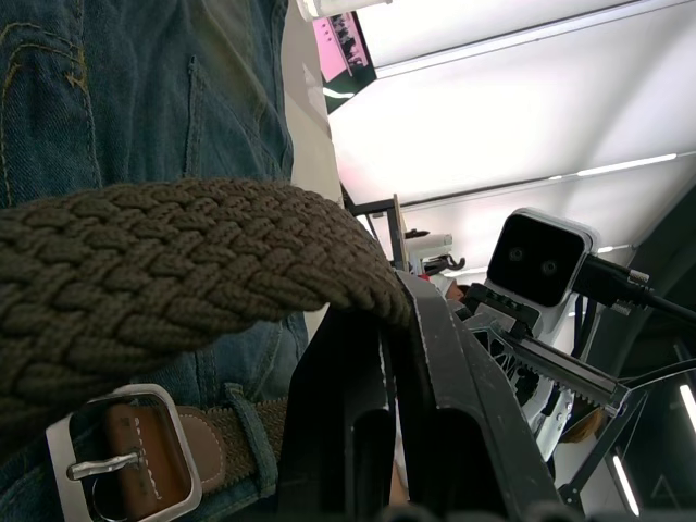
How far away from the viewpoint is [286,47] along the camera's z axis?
51.9 cm

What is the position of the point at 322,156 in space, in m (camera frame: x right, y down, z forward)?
(-0.028, -0.139, 0.605)

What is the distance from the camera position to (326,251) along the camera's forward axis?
0.07 m

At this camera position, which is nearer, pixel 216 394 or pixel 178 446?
pixel 178 446

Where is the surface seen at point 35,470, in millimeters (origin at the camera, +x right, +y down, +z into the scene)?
(-83, 58, 115)

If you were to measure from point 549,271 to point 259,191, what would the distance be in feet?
0.60

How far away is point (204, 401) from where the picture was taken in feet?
0.64

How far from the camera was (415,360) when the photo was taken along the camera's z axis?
0.07 metres

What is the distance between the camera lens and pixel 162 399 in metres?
0.15

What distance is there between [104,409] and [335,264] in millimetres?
113

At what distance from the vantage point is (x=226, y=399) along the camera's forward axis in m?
0.20

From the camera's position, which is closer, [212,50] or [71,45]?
[71,45]

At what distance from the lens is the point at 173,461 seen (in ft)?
0.47

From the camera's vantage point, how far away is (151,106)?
0.22 meters

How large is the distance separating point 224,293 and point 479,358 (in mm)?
40

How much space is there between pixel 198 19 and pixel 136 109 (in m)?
0.12

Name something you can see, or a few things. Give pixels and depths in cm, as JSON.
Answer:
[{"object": "buckle", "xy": [121, 458], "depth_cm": 12.7}]
